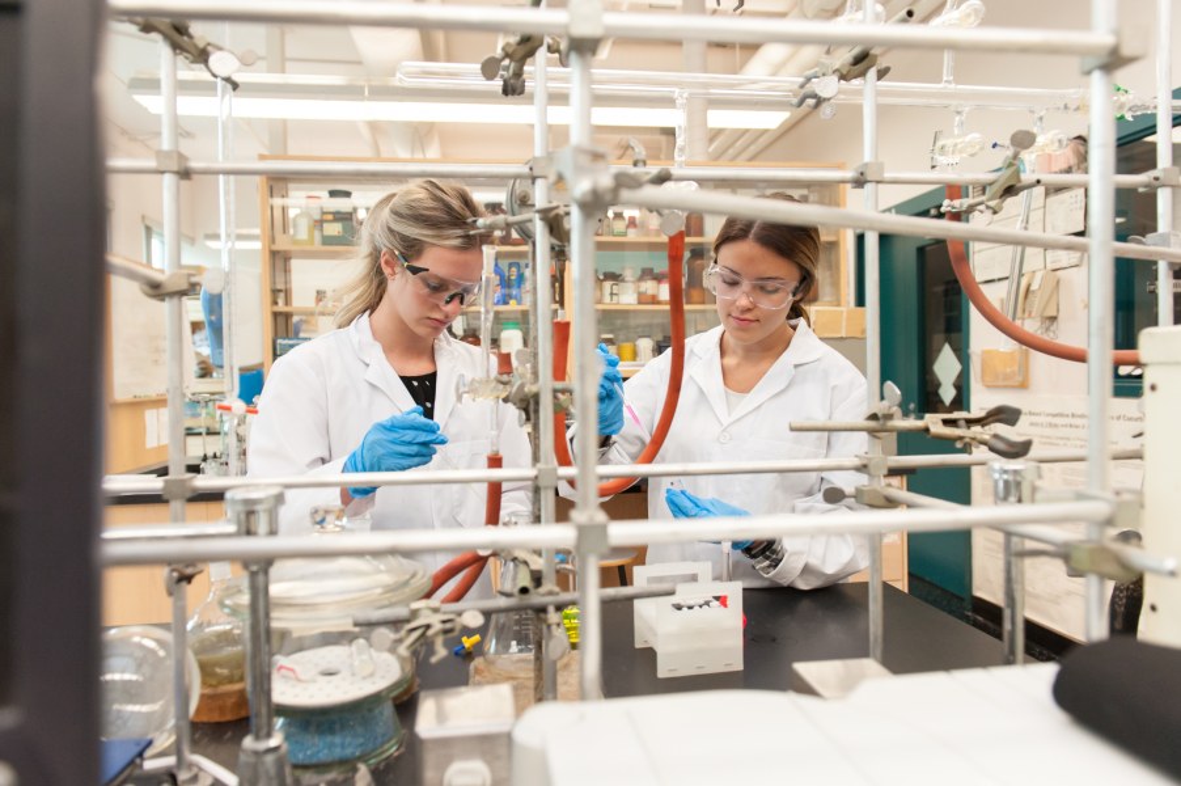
Can you tell how far the glass beaker near column 513, row 622 is from the camera? Reply in plain English. About 94.1 cm.
In terms of distance to the camera, which is greater: the white plastic box near column 690, row 620 or the blue nitrile glove near column 394, row 446? Reply in plain English. The blue nitrile glove sits farther back.
What distance is the metal support rod near column 605, row 472 from the camera at? Reply in plain English. I'd say 106.3 cm.
How much distance separates the camera from the orange rubber tubing near column 672, row 375? Reply in plain English. Estimated at 111.7 cm.
Tell me if point column 280, row 393 is beyond 60 cm from the camera. yes
Find the depth of point column 816, row 573. Reply in plain English. Looks like 129.3 cm.
